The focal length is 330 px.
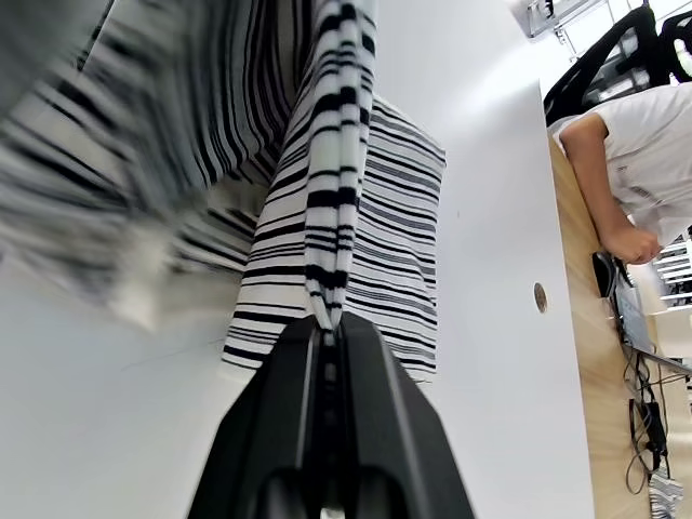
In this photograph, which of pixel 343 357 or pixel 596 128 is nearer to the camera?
pixel 343 357

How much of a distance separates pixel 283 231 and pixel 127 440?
0.11 metres

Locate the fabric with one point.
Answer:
(330, 205)

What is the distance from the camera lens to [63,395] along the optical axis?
0.13m

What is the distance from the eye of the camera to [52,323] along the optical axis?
0.428ft

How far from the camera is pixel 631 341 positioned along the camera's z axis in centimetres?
71.8

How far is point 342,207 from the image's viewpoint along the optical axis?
3.16 inches

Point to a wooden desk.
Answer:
[593,335]

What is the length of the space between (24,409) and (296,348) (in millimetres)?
122

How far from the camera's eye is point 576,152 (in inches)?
29.58

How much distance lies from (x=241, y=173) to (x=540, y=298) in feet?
1.39

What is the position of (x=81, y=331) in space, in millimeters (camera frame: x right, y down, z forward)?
(-107, 20, 135)

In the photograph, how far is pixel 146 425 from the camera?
0.470ft

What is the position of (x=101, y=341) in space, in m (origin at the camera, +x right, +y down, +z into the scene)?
(-0.102, 0.024, 0.139)

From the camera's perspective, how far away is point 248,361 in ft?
0.49

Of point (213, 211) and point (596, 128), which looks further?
point (596, 128)

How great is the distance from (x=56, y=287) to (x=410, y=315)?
0.18 metres

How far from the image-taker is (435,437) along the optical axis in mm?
60

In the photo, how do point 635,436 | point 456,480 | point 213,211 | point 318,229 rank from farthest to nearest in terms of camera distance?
point 635,436 → point 213,211 → point 318,229 → point 456,480
